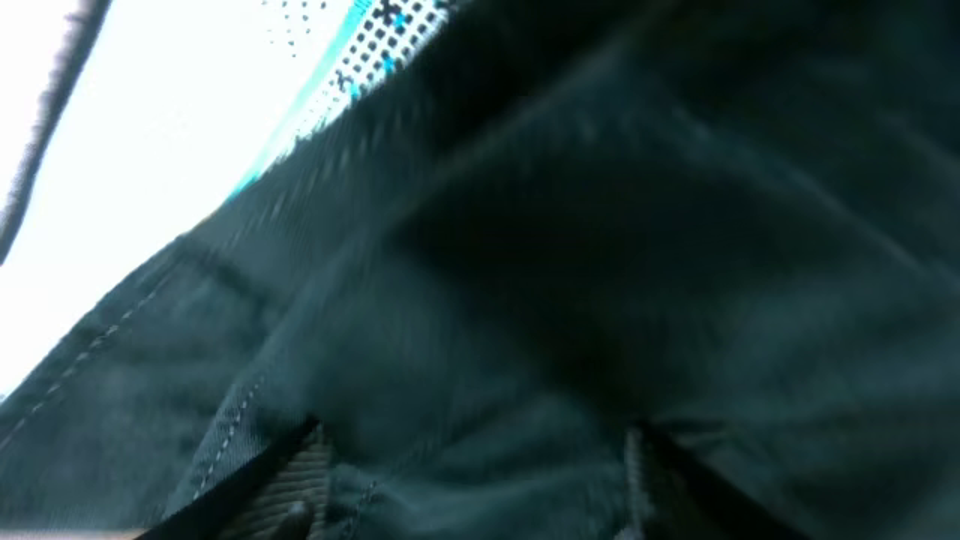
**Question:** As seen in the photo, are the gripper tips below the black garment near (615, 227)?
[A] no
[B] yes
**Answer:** B

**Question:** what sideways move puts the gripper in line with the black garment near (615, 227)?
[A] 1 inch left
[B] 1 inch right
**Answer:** B

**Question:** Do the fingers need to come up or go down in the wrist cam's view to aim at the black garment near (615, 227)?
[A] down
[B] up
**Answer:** B

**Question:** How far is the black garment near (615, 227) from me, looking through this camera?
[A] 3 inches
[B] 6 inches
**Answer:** A

